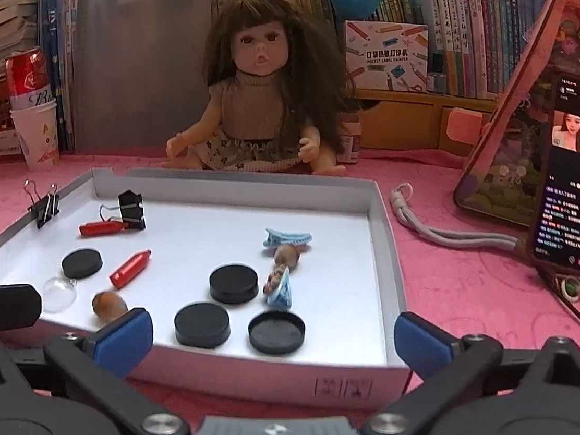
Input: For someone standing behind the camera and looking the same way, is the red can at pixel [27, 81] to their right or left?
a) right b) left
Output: b)
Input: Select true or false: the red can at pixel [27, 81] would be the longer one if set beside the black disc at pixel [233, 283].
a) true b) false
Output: a)
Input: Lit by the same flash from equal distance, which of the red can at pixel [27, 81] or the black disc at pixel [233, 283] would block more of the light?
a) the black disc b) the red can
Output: b)
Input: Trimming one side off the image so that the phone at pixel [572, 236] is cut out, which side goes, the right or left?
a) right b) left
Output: a)
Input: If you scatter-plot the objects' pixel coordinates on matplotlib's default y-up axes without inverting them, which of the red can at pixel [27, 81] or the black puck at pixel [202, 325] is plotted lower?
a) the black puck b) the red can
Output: b)
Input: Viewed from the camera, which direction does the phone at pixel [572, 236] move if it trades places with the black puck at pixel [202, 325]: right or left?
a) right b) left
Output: b)
